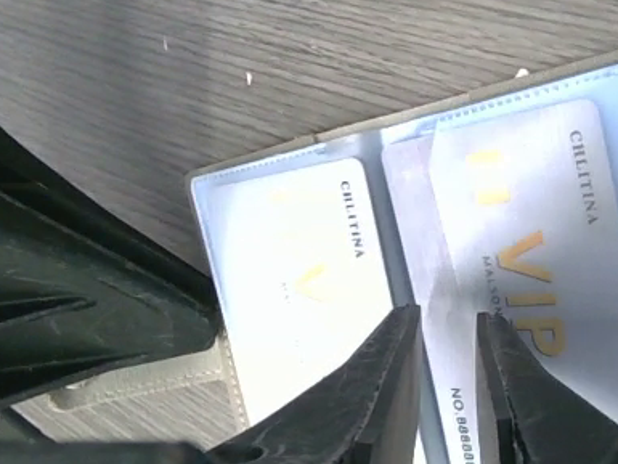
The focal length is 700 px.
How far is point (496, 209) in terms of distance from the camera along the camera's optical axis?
13.9cm

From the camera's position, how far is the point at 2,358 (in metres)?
0.197

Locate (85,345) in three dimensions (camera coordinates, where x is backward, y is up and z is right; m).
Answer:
(-0.200, -0.031, -0.058)

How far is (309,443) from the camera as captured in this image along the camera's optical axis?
0.079m

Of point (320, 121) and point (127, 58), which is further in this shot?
point (127, 58)

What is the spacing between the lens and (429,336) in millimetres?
157

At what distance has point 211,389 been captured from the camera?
23.5cm

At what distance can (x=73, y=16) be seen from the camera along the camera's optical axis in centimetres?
24.3

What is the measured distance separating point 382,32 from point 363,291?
61 millimetres

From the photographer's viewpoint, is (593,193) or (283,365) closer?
(593,193)

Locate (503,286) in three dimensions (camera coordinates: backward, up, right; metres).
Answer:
(-0.141, -0.011, 0.041)

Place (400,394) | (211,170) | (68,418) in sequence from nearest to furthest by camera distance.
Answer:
(400,394), (211,170), (68,418)

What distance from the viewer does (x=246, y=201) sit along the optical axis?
0.183 metres

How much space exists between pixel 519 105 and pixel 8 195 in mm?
126

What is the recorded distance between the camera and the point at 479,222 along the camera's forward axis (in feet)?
0.467

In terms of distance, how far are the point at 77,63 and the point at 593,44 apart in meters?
0.175

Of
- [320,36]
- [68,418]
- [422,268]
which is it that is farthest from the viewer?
[68,418]

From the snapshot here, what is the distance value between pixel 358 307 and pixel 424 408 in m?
0.029

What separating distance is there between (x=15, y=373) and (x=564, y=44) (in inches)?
6.30

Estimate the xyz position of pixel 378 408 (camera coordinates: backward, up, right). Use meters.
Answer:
(-0.093, -0.024, 0.009)

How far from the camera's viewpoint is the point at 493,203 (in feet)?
0.457

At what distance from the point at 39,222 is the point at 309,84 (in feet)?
0.238

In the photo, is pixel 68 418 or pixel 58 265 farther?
pixel 68 418
